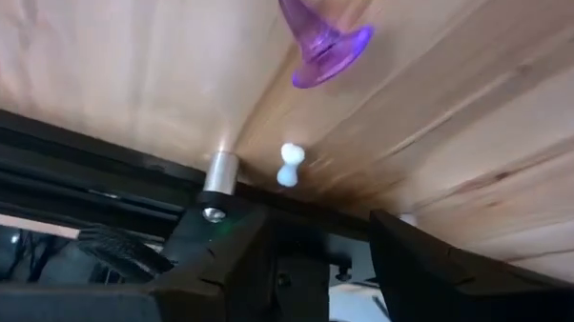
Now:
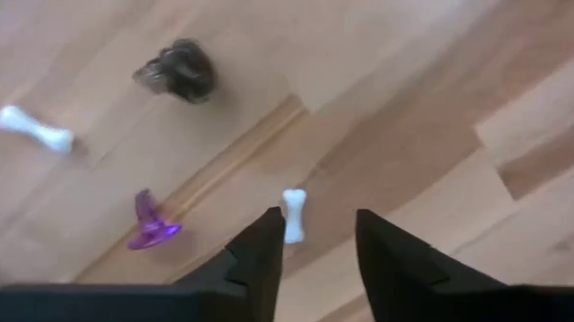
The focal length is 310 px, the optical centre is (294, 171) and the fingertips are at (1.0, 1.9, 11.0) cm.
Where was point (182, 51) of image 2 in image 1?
out of view
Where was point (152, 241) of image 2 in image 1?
[332, 69]
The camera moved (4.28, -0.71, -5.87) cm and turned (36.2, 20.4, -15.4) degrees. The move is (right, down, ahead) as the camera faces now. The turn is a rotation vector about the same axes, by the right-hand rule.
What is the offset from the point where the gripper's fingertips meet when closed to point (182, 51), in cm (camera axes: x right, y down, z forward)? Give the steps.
Same point in image 1: out of view, so can't triangulate
Depth ≈ 10.5 cm
Right of the camera = (x - centre x) * depth / focal length = (182 - 294) * 10.5 / 310 = -3.8 cm
Down from the camera = (y - centre y) * depth / focal length = (51 - 171) * 10.5 / 310 = -4.1 cm
From the fingertips = (right, down, depth) - fingertips = (-3.8, -4.1, 10.5) - (1.0, 1.9, 11.0) = (-4.8, -6.0, -0.5) cm
Would the fingertips close on that exact spot? no
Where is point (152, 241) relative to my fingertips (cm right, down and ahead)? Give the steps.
Same point in image 1: (332, 69)
Lens distortion: small
With the camera's turn undone = (332, 69) rotated by (-36.2, -20.4, 15.4) degrees = (216, 270)
Parallax in x = 216 - 152 = 64 px
Pixels from centre = 216 - 294 = -78 px
Depth = (focal length * move right - pixels from centre * move ahead) / parallax = (310 * 4.28 - (-78) * (-5.87)) / 64 = (1326.8 - 457.86) / 64 = 868.94 / 64 = 13.6 cm
Right of the camera = (x - centre x) * depth / focal length = (152 - 294) * 13.6 / 310 = -6.2 cm
Down from the camera = (y - centre y) * depth / focal length = (241 - 171) * 13.6 / 310 = 3.1 cm
From the fingertips = (right, down, depth) - fingertips = (-6.2, 3.1, 13.6) - (1.0, 1.9, 11.0) = (-7.2, 1.2, 2.6) cm
Would the fingertips close on that exact spot? no
